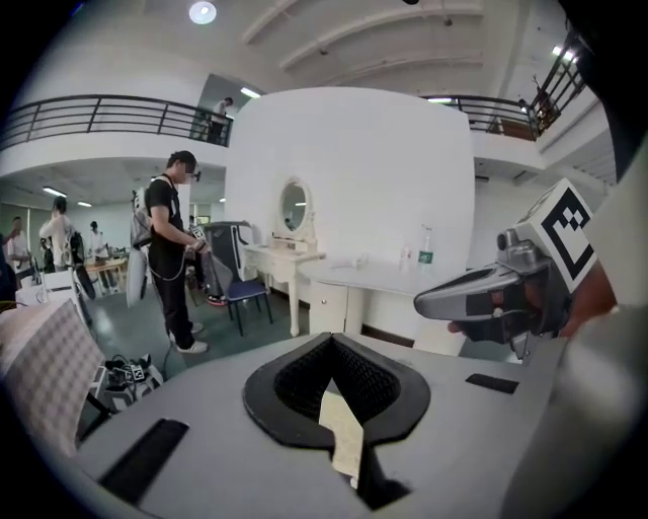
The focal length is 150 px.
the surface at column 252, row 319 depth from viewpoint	148 centimeters
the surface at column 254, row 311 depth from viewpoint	163 centimeters
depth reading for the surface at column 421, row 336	78 centimeters
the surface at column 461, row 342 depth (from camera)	60 centimeters
